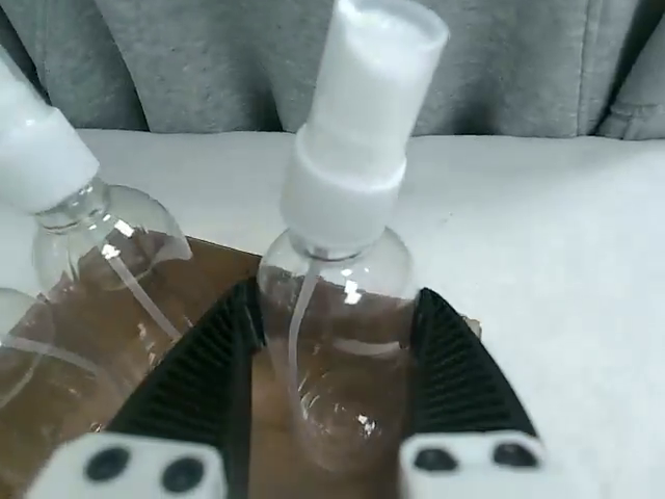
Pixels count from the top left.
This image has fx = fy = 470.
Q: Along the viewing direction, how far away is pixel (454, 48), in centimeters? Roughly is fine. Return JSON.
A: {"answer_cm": 24}
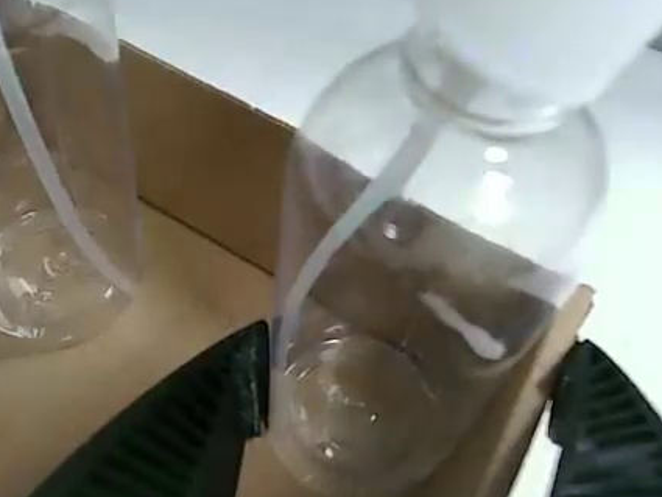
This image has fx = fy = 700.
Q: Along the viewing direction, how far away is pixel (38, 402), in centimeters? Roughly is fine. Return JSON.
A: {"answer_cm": 16}
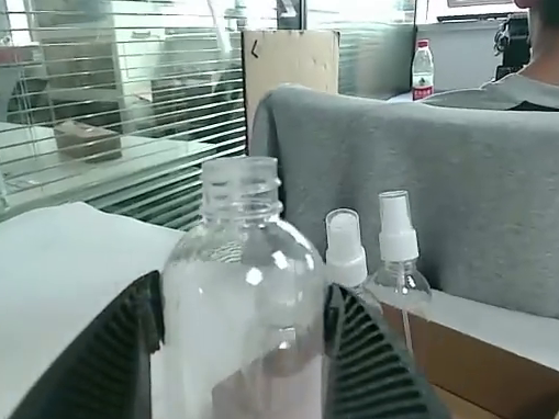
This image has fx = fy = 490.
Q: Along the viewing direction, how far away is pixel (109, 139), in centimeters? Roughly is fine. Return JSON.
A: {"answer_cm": 85}
